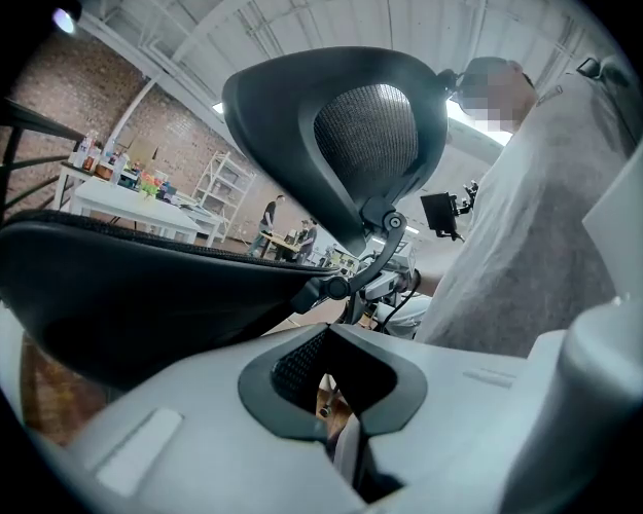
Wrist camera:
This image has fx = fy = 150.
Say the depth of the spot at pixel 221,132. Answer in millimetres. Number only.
2627
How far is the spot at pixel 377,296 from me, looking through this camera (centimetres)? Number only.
29.6
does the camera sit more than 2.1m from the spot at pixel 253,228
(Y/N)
Y
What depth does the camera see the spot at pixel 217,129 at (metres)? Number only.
2.514
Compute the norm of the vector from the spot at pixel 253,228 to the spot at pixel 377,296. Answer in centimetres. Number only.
547.7
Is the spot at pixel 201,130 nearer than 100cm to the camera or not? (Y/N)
N
